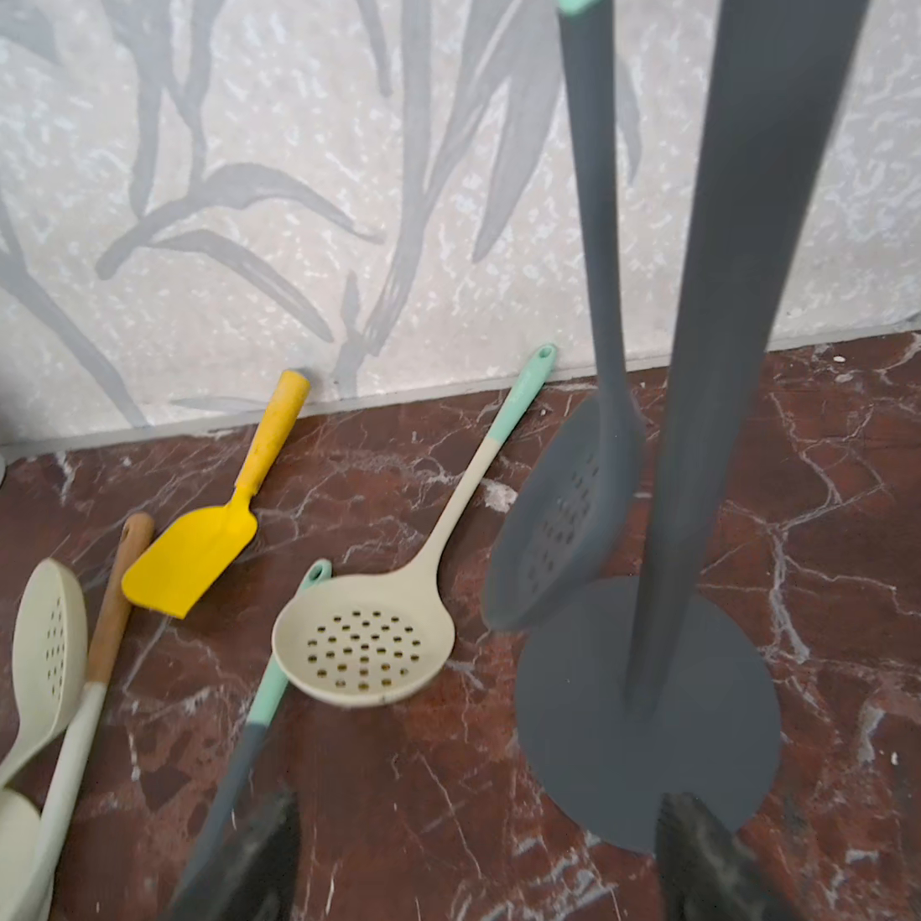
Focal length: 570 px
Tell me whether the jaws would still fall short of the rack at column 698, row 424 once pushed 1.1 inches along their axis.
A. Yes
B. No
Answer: A
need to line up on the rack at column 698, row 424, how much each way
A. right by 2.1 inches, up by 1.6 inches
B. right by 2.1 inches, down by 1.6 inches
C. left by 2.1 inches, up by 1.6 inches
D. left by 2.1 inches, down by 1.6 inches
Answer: A
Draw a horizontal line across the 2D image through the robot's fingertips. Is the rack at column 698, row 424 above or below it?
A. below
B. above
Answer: B
